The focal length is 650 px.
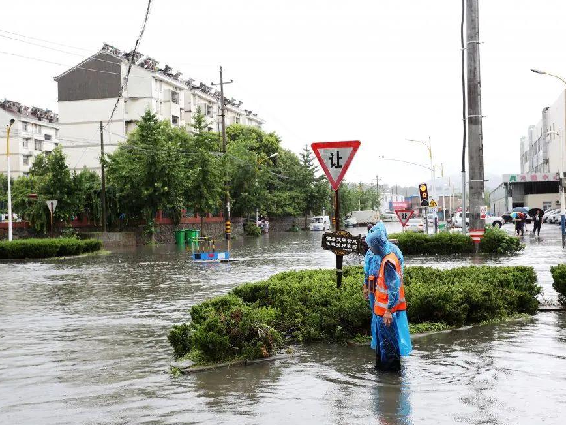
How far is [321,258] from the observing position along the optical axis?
25.3 m

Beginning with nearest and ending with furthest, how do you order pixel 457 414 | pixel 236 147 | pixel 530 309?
pixel 457 414
pixel 530 309
pixel 236 147

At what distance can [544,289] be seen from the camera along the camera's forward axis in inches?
507

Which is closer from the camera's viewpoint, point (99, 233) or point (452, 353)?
point (452, 353)

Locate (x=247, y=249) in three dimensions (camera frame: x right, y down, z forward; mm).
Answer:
(-1866, 1921, 34305)

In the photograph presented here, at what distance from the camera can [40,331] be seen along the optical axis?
33.0 ft

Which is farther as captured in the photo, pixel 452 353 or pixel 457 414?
pixel 452 353

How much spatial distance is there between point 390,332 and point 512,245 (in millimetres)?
18294

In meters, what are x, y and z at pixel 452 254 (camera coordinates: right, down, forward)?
(6.34, 1.56, 24.24)

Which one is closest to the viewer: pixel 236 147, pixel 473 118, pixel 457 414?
pixel 457 414

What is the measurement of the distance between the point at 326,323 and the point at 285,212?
62358 millimetres

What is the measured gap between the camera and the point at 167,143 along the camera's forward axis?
42176 millimetres

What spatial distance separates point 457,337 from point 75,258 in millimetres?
22940

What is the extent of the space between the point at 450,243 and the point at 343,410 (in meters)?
19.8

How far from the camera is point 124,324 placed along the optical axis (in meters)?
10.4

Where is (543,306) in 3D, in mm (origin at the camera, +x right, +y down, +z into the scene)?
(4170, 1503, 10331)

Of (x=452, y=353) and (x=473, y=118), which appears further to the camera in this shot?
(x=473, y=118)

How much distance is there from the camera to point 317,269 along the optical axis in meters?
11.0

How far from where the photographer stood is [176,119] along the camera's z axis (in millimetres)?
73719

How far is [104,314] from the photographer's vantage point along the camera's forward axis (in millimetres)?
11665

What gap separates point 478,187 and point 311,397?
646 inches

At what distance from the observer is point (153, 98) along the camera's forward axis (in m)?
67.7

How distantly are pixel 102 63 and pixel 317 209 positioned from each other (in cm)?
2709
